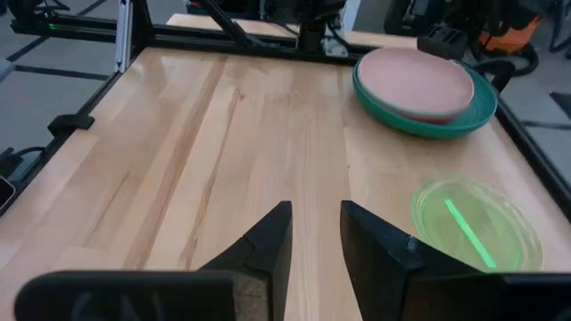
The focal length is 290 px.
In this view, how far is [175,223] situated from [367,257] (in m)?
0.31

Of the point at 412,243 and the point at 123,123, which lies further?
the point at 123,123

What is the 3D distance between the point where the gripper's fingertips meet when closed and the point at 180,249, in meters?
0.26

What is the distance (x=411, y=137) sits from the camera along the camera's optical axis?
0.49 meters

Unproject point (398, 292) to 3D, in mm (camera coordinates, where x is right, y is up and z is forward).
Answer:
(24, -28, 62)

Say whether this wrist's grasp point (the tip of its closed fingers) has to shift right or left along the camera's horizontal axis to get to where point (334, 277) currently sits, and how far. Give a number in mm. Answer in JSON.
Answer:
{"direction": "right", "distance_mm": 42}

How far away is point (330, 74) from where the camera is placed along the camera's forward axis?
0.61 meters

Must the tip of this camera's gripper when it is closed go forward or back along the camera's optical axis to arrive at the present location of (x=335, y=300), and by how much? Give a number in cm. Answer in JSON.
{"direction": "forward", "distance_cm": 19.1}

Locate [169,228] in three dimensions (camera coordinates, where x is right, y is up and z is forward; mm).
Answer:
(-138, -78, 341)

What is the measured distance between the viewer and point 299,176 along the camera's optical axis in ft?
1.35

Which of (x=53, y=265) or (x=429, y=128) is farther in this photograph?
(x=429, y=128)

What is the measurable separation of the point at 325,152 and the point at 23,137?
1.93 meters

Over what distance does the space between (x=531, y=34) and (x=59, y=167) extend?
341.7 cm

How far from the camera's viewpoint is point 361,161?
1.443 feet

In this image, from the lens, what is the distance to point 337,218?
1.208 feet

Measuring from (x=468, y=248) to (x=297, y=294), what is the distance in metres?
0.22

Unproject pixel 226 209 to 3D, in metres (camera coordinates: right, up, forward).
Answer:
(-0.076, -0.060, 0.365)

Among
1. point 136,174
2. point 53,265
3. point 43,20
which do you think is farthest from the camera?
point 43,20

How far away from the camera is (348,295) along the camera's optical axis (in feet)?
1.00

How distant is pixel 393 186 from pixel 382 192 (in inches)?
0.81

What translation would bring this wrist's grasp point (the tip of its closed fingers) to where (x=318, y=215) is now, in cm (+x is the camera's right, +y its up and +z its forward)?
(3.0, -4.9, 26.0)

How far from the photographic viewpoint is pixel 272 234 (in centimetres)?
7.5

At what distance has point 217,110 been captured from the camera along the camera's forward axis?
0.50m

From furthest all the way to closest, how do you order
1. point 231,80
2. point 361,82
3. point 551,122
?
1. point 551,122
2. point 231,80
3. point 361,82

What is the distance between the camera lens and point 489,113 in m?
0.47

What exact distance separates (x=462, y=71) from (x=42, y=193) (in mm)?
667

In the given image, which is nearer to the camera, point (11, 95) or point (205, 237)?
point (205, 237)
